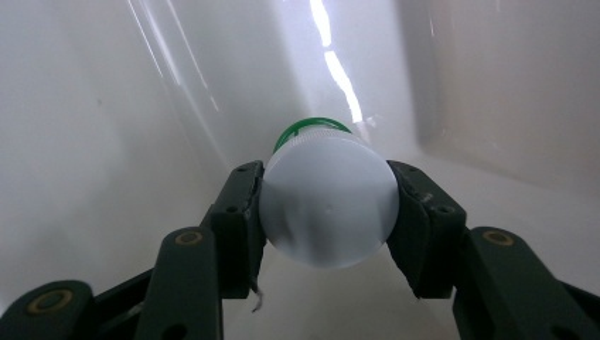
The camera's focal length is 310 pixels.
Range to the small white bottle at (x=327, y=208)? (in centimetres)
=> 8.9 cm
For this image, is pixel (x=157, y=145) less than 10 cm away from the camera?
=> no
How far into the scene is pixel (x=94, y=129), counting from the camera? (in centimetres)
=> 16.8 cm
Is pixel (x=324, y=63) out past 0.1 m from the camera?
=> yes
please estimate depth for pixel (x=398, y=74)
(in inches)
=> 6.9 in
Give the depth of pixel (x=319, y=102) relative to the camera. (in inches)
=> 6.9 in
